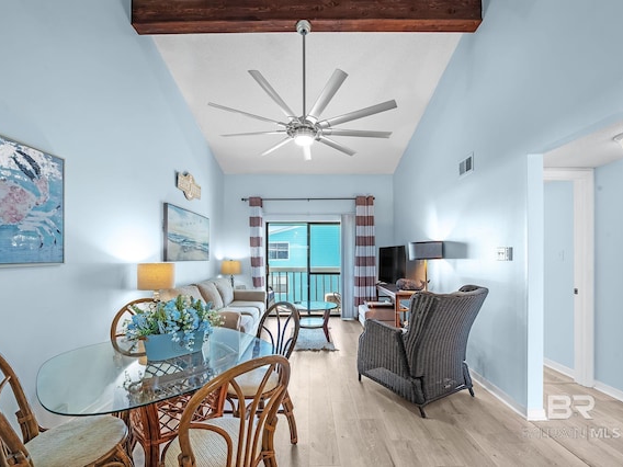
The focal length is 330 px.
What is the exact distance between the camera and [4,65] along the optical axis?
1.82m

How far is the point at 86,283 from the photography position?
98.3 inches

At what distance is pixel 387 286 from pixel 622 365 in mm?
2944

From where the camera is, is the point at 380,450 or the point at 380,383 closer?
the point at 380,450

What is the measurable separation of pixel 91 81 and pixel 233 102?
2.18m

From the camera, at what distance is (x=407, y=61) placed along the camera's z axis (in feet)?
13.4

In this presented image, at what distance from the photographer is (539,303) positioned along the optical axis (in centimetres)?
260

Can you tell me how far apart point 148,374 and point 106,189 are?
72.9 inches

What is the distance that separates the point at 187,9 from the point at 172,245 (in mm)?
2538

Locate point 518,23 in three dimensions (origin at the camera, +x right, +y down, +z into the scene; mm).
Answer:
(1700, -1728, 2755)

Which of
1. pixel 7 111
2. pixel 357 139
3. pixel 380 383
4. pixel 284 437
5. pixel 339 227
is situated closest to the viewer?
pixel 7 111

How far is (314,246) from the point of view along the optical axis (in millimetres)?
6838

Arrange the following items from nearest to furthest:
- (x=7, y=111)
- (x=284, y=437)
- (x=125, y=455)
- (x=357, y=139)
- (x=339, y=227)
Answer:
(x=125, y=455)
(x=7, y=111)
(x=284, y=437)
(x=357, y=139)
(x=339, y=227)

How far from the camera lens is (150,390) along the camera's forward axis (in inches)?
54.8

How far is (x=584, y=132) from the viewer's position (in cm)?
213

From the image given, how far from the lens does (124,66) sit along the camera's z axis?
10.0 feet

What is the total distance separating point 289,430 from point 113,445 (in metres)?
1.34

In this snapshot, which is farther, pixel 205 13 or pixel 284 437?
pixel 205 13

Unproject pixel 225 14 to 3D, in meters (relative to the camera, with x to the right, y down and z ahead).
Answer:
(-0.84, -2.12, 3.20)

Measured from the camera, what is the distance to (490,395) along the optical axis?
9.80ft

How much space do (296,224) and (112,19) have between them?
445cm

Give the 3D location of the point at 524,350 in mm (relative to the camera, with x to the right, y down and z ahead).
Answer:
(1670, 916, 2622)
